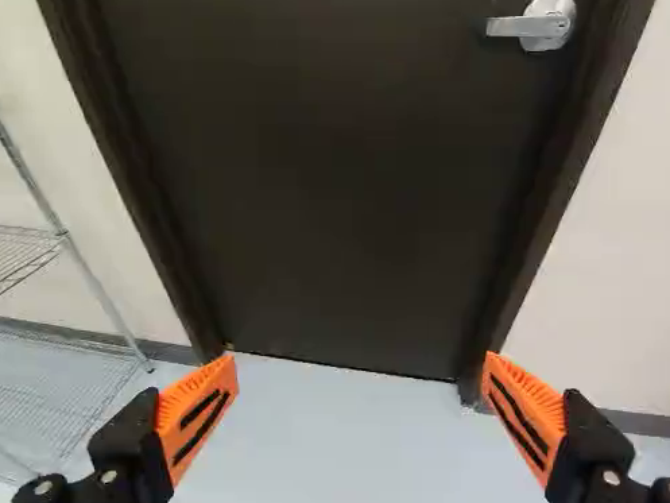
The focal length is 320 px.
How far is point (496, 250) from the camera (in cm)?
79.6
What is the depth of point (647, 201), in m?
0.60
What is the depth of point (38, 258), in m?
0.91
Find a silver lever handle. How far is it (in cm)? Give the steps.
Location: (545, 26)
Edges: (525, 10), (544, 50)
Size in pixels = √((544 − 525)² + (50 − 10)²) = 44 px
Physical size ≈ 6.9 cm
Depth = focal length × physical size ÷ size in pixels = 320 × 6.9 ÷ 44 = 50.2 cm
